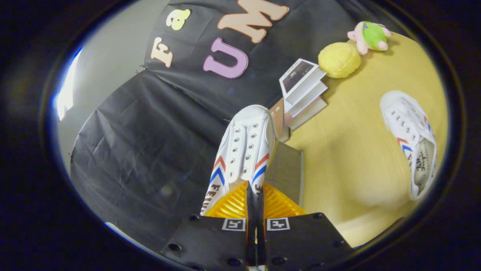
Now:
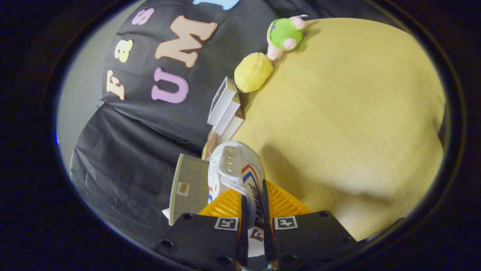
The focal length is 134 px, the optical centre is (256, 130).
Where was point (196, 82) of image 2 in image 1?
[257, 60]
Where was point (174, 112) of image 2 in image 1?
[224, 87]
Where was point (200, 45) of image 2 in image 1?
[270, 24]
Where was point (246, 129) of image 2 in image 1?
[332, 115]
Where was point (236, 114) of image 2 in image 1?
[321, 97]
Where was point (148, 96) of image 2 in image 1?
[200, 67]
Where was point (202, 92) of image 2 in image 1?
[260, 71]
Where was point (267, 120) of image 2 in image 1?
[365, 109]
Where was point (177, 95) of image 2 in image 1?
[233, 69]
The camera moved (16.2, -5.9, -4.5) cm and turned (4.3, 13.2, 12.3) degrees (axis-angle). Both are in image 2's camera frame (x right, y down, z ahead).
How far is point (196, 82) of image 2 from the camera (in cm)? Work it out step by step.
Match in image 1: (257, 60)
Lens distortion: too large to triangulate
Depth: about 84.9 cm
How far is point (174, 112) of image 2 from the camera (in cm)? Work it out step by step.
Match in image 1: (224, 87)
Lens distortion: too large to triangulate
Depth: about 99.9 cm
